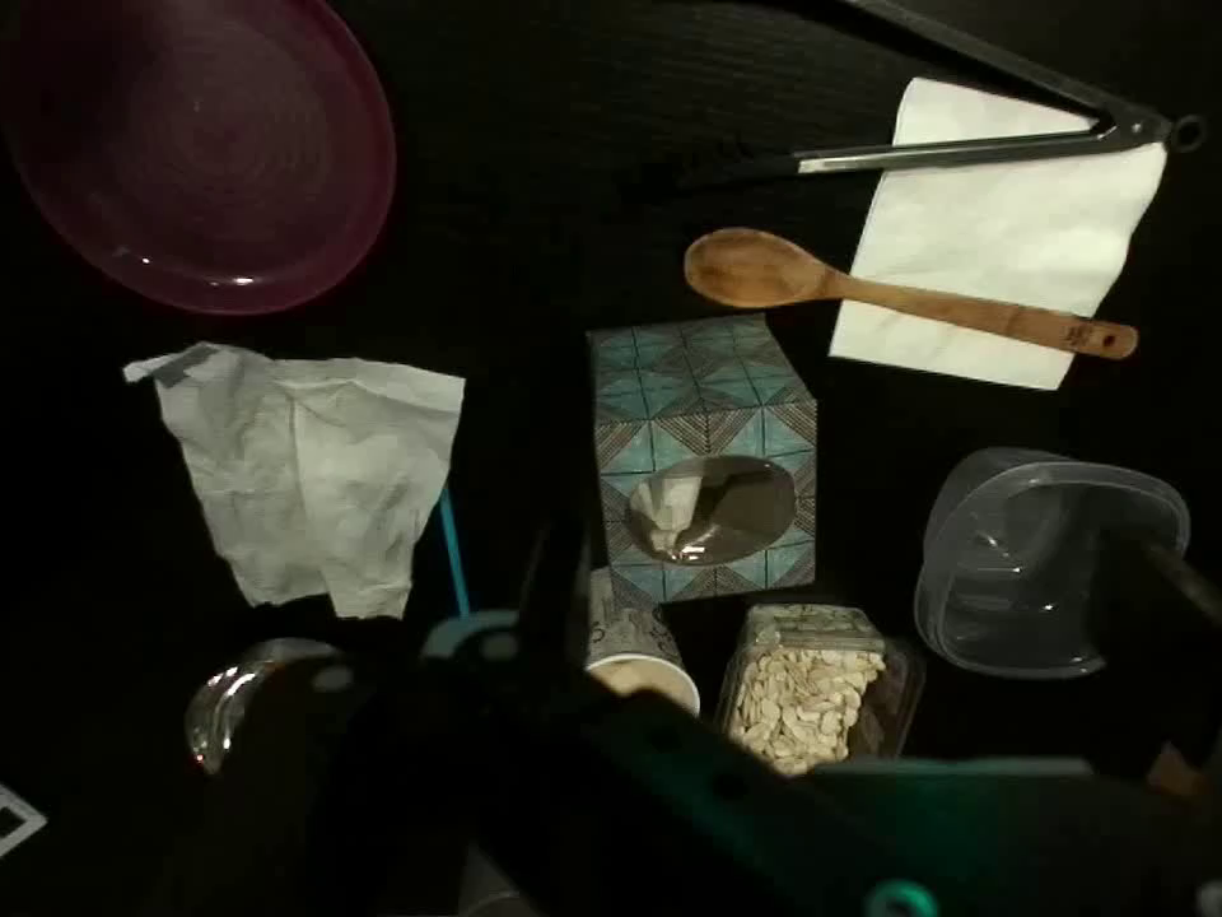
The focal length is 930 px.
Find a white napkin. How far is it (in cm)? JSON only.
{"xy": [994, 229], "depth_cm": 56.1}
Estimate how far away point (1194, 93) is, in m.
0.54
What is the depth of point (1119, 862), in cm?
8.4
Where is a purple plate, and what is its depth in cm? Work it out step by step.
Position in the image: (220, 140)
Edges: (13, 158), (396, 158)
Span in pixels = 396 − 13 = 383 px
Physical span ≈ 18.7 cm
Distance from the camera = focal length × physical span / span in pixels = 930 × 18.7 / 383 = 45.4 cm
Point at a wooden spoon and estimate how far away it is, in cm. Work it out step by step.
Position in the image: (756, 268)
Edges: (683, 260), (1072, 313)
Span in pixels = √((1072 − 683)² + (313 − 260)²) = 393 px
Physical span ≈ 25.2 cm
Distance from the camera = focal length × physical span / span in pixels = 930 × 25.2 / 393 = 59.6 cm
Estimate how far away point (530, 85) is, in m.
0.49
